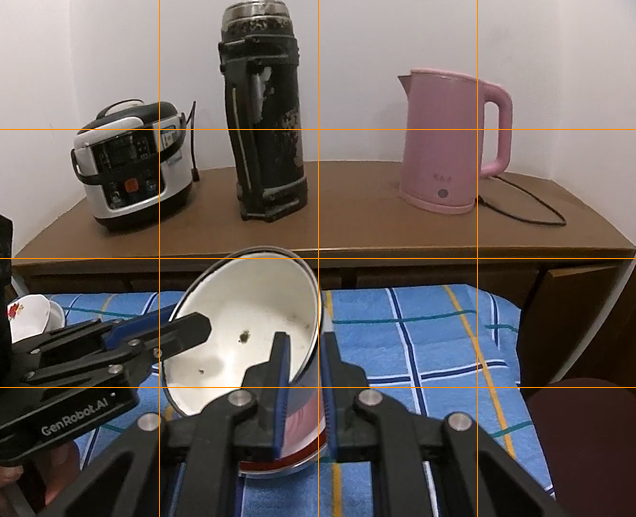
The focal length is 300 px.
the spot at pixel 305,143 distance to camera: 68 centimeters.
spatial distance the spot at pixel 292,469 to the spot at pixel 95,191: 49 centimeters.
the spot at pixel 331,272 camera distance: 39 centimeters.
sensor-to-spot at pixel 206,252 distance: 37 centimeters.
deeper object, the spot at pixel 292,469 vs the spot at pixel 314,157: The spot at pixel 314,157.
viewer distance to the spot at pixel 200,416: 7 centimeters.
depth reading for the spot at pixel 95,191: 38 centimeters.
